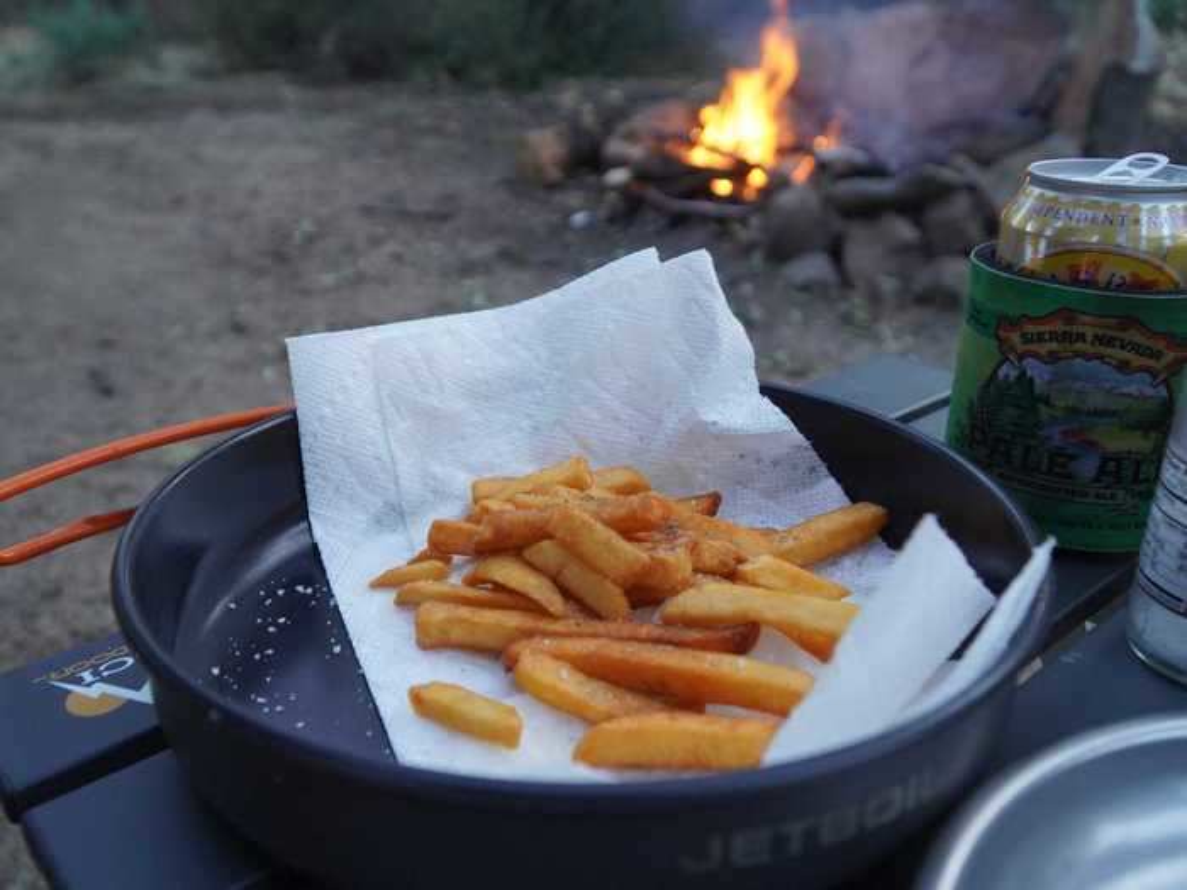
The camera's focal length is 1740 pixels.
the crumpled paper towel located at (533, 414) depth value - 0.531 metres
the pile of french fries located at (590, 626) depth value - 0.427 metres
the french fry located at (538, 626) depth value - 0.431 metres
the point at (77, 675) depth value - 0.458 metres
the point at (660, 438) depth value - 0.523 metres
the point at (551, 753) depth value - 0.404 metres
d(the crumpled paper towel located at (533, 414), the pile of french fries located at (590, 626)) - 0.118 metres
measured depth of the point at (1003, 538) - 0.445 metres
